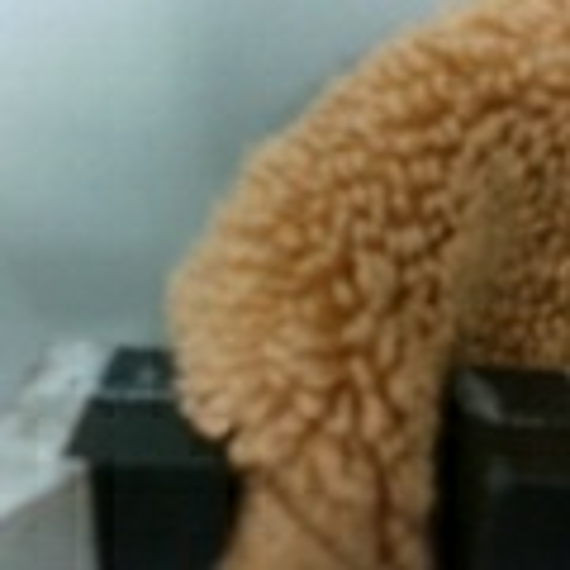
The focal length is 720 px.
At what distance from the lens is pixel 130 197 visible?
66 millimetres

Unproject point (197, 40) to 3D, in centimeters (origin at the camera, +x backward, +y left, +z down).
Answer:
(-6.1, 0.9, -2.2)

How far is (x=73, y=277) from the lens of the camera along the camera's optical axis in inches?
2.71

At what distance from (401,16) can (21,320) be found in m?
0.04

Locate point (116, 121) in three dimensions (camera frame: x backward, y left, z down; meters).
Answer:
(-0.063, 0.017, -0.016)

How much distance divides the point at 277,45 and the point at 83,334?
1.31 inches

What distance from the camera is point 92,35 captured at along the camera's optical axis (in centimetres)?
6.1

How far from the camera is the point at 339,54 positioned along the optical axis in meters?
0.06

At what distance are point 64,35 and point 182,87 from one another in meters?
0.01

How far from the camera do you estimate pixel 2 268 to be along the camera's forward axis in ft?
0.22

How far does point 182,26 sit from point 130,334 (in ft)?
0.09

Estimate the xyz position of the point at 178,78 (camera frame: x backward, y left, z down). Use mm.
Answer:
(-62, 11, -20)

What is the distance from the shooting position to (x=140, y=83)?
0.06 metres

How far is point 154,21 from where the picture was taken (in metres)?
0.06

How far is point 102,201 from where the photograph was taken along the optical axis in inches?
2.60

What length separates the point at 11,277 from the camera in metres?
0.07
